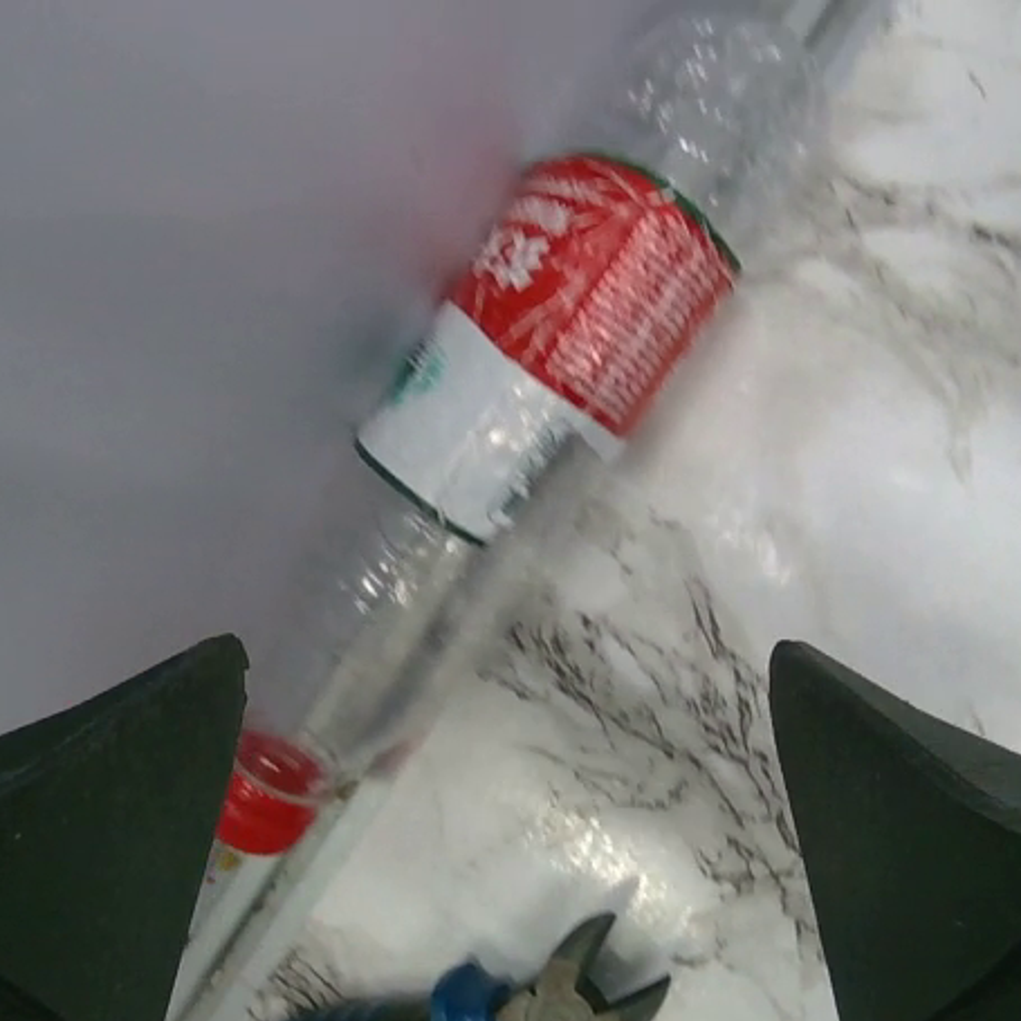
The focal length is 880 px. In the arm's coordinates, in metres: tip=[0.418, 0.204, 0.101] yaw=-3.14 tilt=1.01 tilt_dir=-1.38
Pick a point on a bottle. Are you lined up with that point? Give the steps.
Bottle: at (611, 256)
Spot straight below the gripper: (612, 655)
Error right in the image ≈ 0.012 m
Error up in the image ≈ 0.082 m
Image right, in the arm's axes = (cos(yaw), sin(yaw)) = (cos(-3.14), sin(-3.14)) = (-1.000, -0.002)
Image up, in the arm's axes = (-sin(yaw), cos(yaw)) = (0.002, -1.000)
Move = error right × image right + error up × image up = 0.012 × (-1.000, -0.002) + 0.082 × (0.002, -1.000) = (-0.012, -0.082) m
Goal = tip + move = (0.418, 0.204) + (-0.012, -0.082) = (0.406, 0.122) m
Distance to move = √((-0.012)² + (-0.082)²) = 0.083 m
Lined up (within 0.02 m)? 0.083 ≥ 0.02, so no
